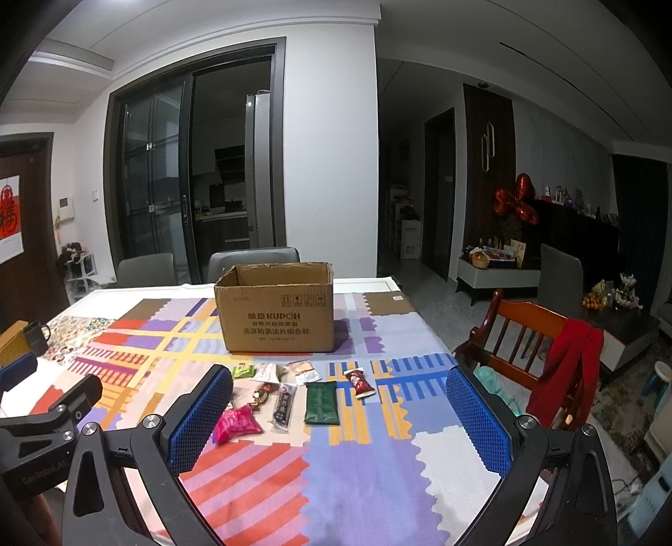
**i need the depth for pixel x=284, y=242
(in feet) Roughly is fine. Tell me briefly.**
Judging by eye, pixel x=284, y=242 is 5 feet from the camera.

**what is distance of pixel x=410, y=432 to the camera
(in feet) Roughly is fine. Tell me briefly.**
The camera's distance to pixel x=410, y=432 comes out to 1 foot.

**Estimate the real-world distance between pixel x=350, y=371 and pixel x=439, y=227. (in feet) Roughly is fine. Tell me briefly.**
The Euclidean distance from pixel x=350, y=371 to pixel x=439, y=227 measures 10 feet.

**Find the depth of pixel x=304, y=144. (in feet) Roughly is fine. Use a full sentence.**
The estimated depth of pixel x=304, y=144 from the camera is 5 feet.

**Please determine whether pixel x=410, y=426 is closer to the camera than pixel x=350, y=371.**
yes

**Looking at this photo, what's the depth of pixel x=404, y=269 (feet)? Roughly is fine. Use a full sentence.**
In this image, the depth of pixel x=404, y=269 is roughly 11 feet.

